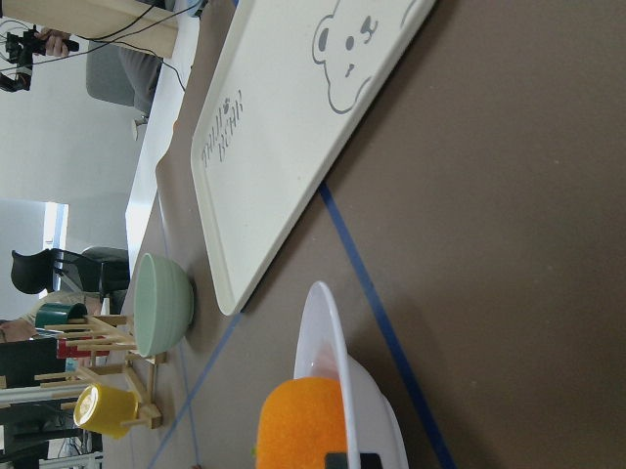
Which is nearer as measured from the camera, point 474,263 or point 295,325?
point 474,263

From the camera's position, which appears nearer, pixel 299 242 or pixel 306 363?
pixel 306 363

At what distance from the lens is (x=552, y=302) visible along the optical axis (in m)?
0.183

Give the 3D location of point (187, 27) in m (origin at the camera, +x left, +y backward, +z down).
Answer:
(0.317, -1.137, -0.518)

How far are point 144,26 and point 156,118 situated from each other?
0.895 feet

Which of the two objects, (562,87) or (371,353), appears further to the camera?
(371,353)

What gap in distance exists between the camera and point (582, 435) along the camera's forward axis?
169mm

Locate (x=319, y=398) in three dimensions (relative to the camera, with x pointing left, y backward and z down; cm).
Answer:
(-0.3, -20.9, 7.7)

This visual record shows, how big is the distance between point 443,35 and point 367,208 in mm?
108

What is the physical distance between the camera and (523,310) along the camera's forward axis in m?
0.193

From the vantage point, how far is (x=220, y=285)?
48.2 cm

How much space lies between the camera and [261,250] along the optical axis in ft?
1.371

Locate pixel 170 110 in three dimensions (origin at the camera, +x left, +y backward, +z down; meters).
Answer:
(0.387, -1.228, -0.333)

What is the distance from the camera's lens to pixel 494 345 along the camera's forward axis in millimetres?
204

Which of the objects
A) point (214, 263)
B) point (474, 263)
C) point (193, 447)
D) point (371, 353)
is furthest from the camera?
point (193, 447)

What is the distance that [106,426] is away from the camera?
27.17 inches

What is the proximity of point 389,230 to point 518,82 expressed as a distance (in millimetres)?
105

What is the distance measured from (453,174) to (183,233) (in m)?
0.497

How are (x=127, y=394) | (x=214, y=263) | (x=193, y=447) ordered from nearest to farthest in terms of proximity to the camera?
(x=214, y=263), (x=193, y=447), (x=127, y=394)

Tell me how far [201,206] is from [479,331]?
0.413m

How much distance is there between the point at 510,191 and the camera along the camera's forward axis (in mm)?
203

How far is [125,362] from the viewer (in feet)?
3.079

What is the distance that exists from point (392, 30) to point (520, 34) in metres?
0.092
